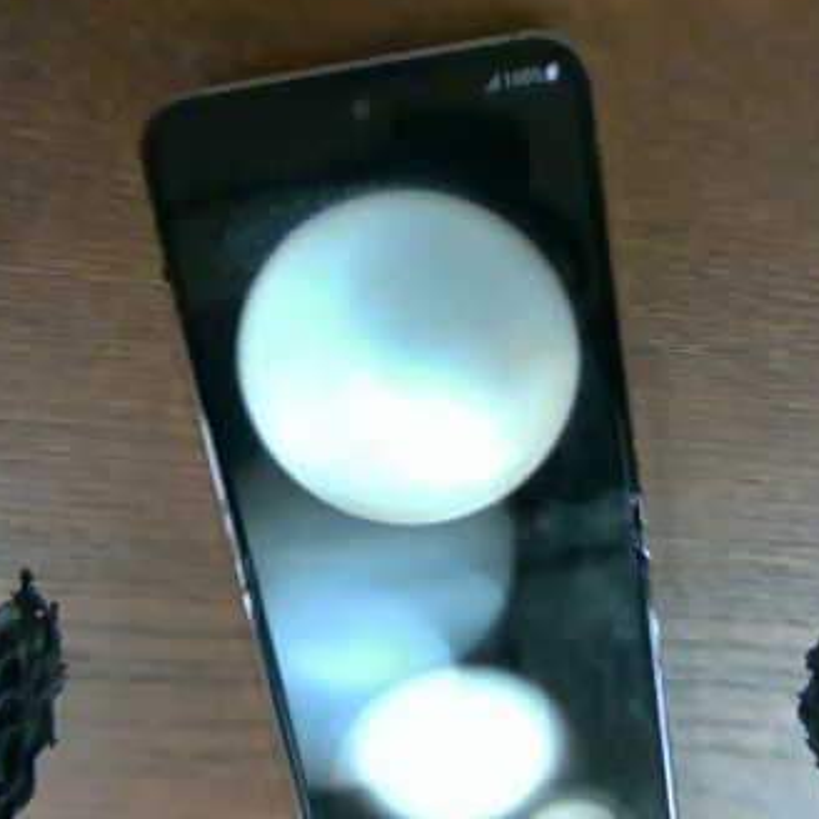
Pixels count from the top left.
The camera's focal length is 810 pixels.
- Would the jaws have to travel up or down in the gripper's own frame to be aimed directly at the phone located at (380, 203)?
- up
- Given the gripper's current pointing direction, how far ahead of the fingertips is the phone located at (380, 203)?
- 6.4 cm
